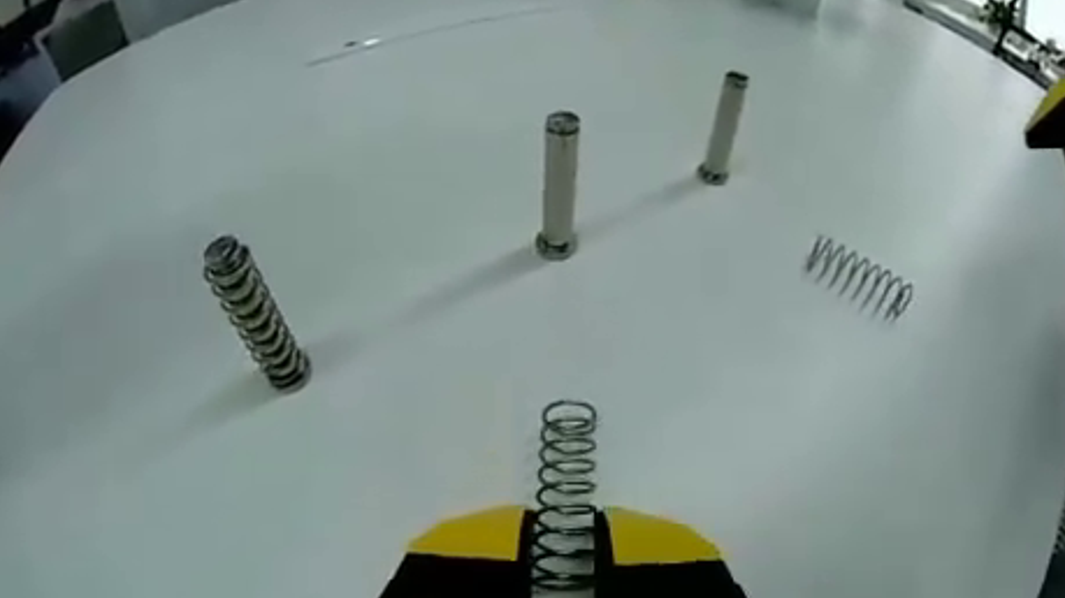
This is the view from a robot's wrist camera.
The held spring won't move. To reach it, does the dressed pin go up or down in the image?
down

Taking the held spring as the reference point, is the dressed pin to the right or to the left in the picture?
left

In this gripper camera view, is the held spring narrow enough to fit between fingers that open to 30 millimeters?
yes

